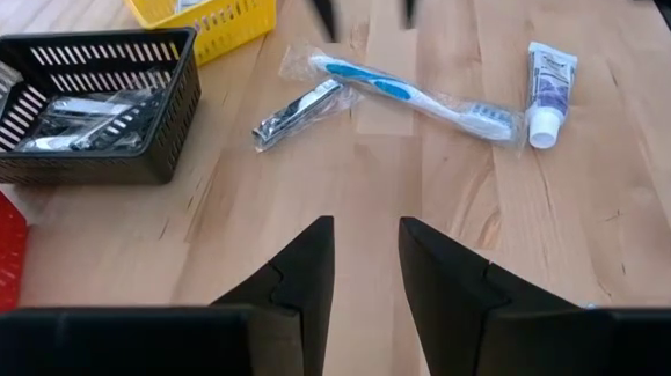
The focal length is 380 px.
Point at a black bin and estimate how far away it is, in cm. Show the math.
Pixel: (70, 64)
Edges: (6, 105), (196, 105)
Size in the image = 196 - 6 = 190 px
Actual size ≈ 14.2 cm
Depth = focal length * actual size / size in the image = 380 * 14.2 / 190 = 28.4 cm
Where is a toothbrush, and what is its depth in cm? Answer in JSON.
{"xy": [484, 119], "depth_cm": 24.5}
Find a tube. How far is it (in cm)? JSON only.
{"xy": [554, 64], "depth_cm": 27.4}
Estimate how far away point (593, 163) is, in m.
0.235
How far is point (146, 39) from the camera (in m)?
0.263
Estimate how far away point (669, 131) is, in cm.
24.5
